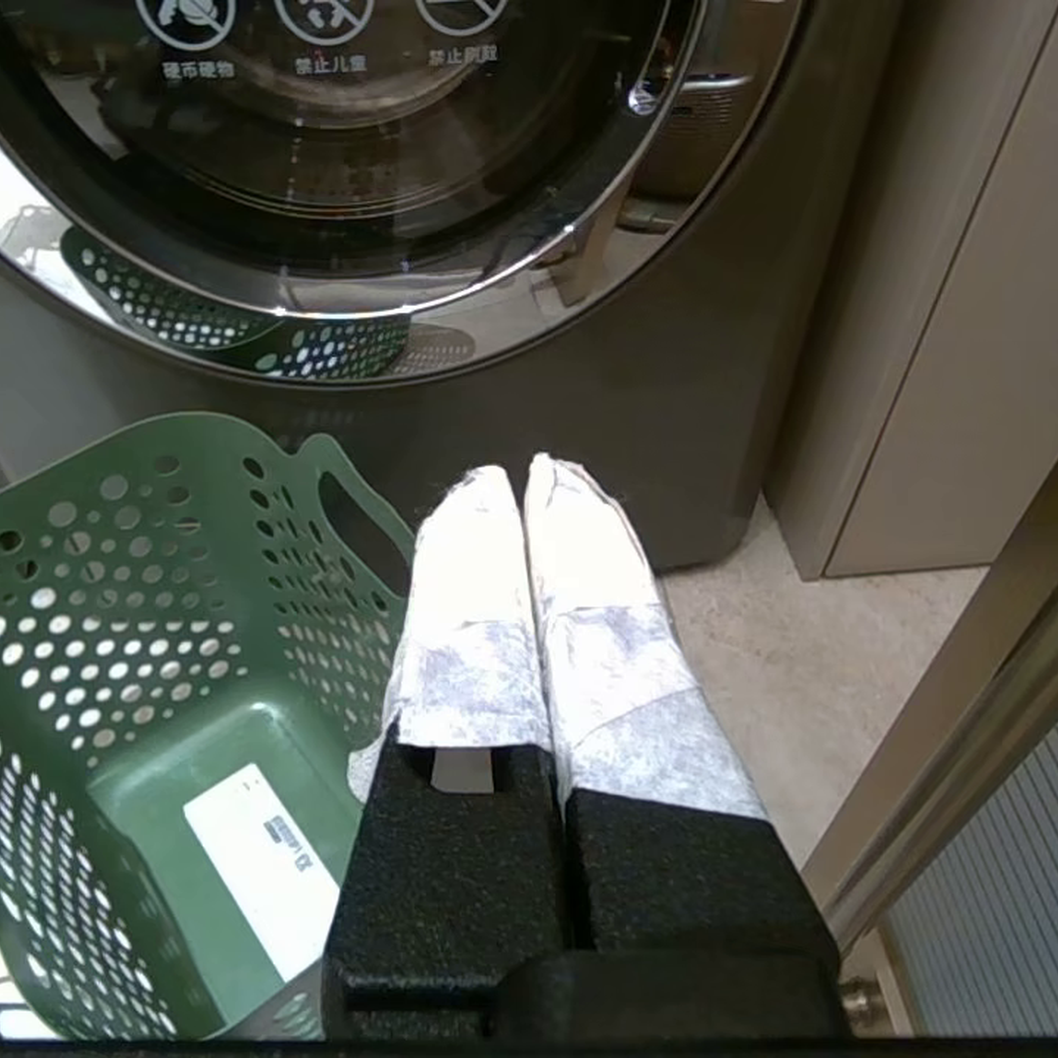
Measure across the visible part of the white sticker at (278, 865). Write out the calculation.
Physical span: about 6.7 cm
Opposite edges: (232, 894), (310, 847)
Span in the image = sqrt((310 - 232)^2 + (894 - 847)^2) = 91 px
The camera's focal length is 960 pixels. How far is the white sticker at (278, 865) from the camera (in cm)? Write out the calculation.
Distance from the camera = focal length * physical span / span in the image = 960 * 6.7 / 91 = 70.7 cm
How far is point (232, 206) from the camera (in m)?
0.569
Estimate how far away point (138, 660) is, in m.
0.745
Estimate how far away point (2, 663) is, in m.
0.663
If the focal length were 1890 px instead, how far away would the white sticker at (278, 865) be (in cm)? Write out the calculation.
Distance from the camera = focal length * physical span / span in the image = 1890 * 6.7 / 91 = 139.2 cm
